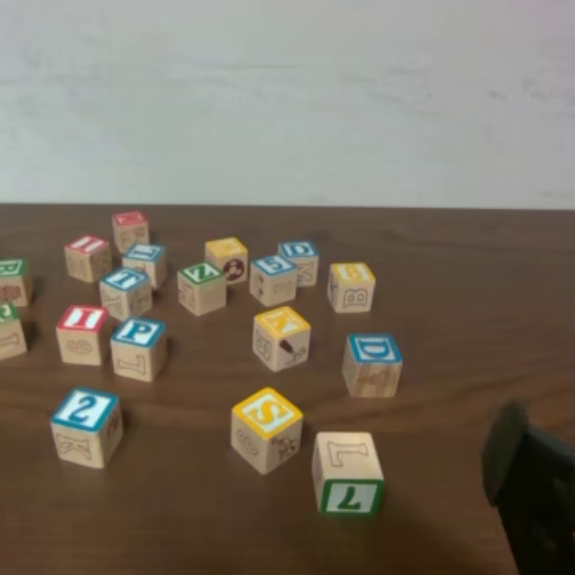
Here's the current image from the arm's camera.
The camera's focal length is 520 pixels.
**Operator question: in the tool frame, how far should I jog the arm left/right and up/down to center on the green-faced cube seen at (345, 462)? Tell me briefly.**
You'd move 6.3 cm right and 11.7 cm down.

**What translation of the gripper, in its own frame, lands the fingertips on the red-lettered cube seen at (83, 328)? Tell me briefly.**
You'd move 9.3 cm left, 10.2 cm down and 23.6 cm forward.

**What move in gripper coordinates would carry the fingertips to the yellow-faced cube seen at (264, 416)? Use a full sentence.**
It's 2.4 cm right, 11.0 cm down and 15.5 cm forward in the gripper's frame.

